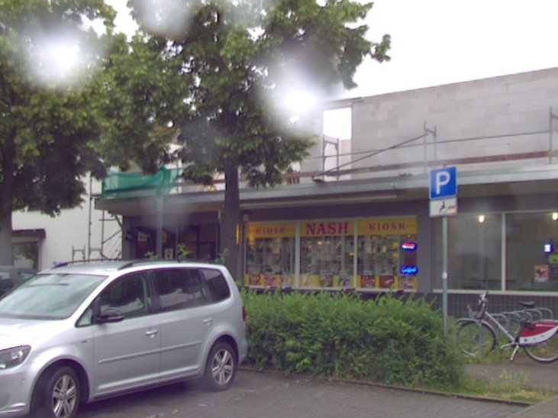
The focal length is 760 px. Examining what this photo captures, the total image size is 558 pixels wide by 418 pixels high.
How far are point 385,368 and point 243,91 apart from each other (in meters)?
8.03

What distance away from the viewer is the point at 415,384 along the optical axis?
996 cm

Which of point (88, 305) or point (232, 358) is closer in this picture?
point (88, 305)

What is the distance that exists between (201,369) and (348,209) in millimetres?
14310

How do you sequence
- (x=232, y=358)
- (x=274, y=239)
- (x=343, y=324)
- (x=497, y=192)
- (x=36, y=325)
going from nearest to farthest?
(x=36, y=325) → (x=232, y=358) → (x=343, y=324) → (x=497, y=192) → (x=274, y=239)

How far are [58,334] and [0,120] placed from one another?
15.7 metres

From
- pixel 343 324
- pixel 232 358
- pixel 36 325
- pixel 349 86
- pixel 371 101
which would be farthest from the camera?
pixel 371 101

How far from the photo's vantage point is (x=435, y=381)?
9.98m

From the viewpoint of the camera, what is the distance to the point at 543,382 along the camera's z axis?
416 inches

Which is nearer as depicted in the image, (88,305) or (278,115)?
(88,305)

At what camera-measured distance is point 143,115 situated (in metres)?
16.0

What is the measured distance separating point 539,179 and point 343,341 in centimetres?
988

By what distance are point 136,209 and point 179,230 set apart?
1881 mm

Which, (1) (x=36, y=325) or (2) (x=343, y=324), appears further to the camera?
(2) (x=343, y=324)

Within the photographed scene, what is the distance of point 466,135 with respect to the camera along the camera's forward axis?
20840 mm

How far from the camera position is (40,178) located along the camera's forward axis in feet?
79.8

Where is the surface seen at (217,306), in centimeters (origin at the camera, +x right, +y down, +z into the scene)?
(-79, 120, 955)

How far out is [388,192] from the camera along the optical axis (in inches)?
823

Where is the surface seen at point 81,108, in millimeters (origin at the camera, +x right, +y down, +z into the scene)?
(-5709, -2814, 21639)

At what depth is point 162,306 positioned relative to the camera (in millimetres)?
8672

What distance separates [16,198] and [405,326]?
51.9ft

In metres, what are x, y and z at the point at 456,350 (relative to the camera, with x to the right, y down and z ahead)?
(2.31, 1.82, 10.23)

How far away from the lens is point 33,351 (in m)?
7.06
